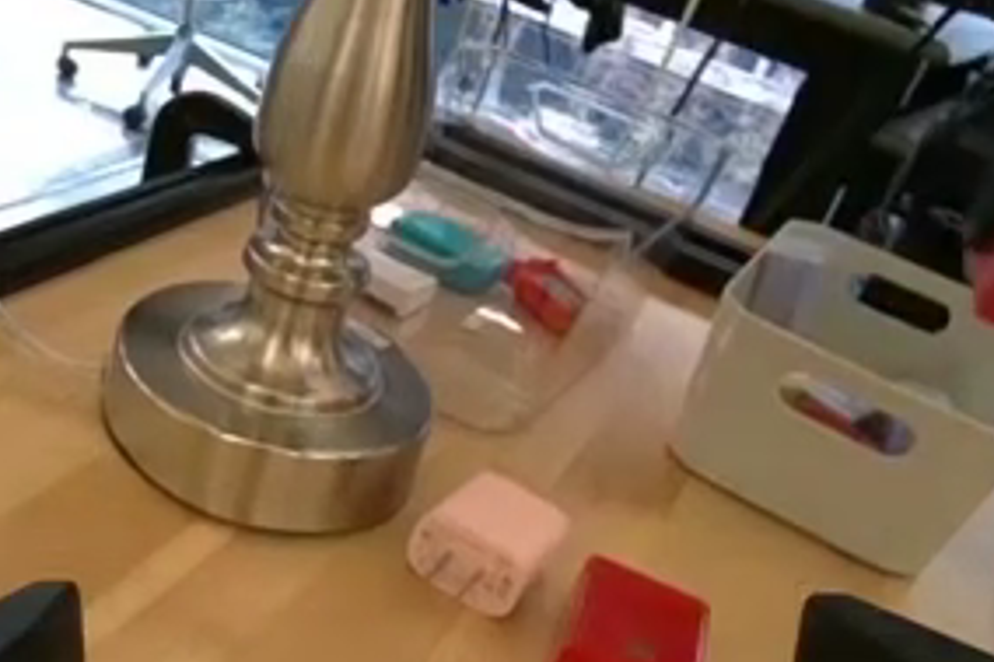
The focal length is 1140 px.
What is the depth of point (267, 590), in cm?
38.3
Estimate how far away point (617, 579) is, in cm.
37.9
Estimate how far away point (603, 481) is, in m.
0.502
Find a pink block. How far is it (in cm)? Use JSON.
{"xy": [484, 541], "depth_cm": 39.3}
